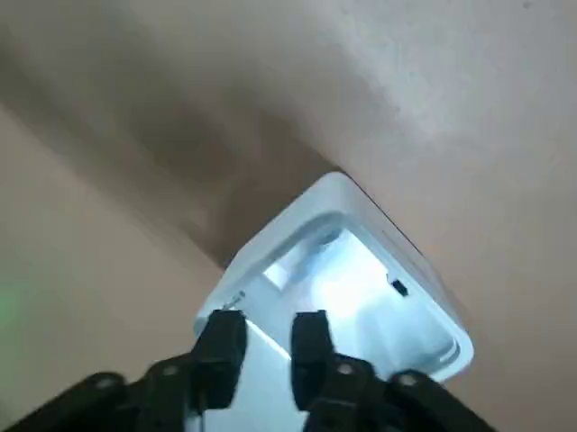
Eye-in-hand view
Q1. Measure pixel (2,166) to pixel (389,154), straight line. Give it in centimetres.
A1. 38.3 centimeters

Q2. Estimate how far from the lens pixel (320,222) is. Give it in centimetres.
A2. 20.6 centimeters or so.

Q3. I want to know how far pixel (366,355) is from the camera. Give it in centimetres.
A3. Close to 31.6 centimeters.

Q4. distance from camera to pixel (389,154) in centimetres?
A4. 29.9 centimeters or so.

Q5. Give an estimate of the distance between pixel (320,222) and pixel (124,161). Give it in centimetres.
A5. Around 22.6 centimeters, point to point.

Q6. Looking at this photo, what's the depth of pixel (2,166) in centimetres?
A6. Roughly 35.3 centimeters from the viewpoint.

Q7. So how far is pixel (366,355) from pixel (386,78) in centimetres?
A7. Straight line: 23.9 centimeters.

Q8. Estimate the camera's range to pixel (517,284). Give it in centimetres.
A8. Maybe 32.8 centimeters.

